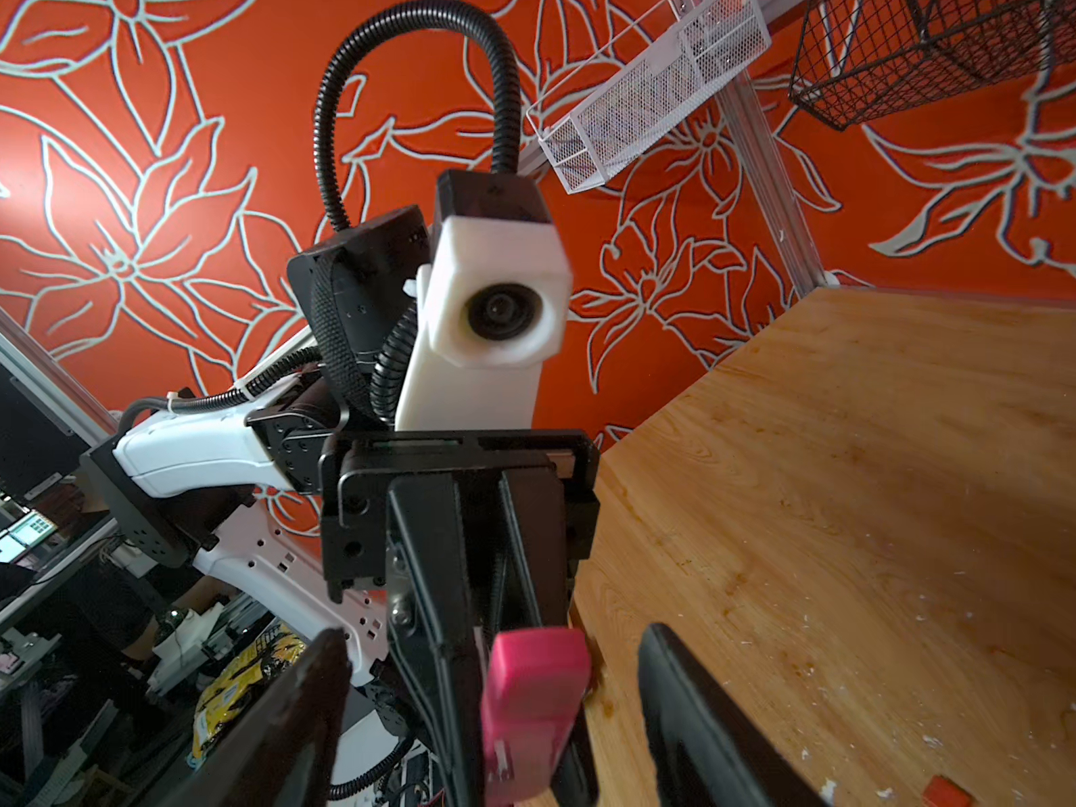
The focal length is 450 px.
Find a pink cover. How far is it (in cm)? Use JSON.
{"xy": [538, 673], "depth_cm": 8.5}
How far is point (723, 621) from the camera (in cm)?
43.0
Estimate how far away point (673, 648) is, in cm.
8.4
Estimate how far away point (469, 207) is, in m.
0.130
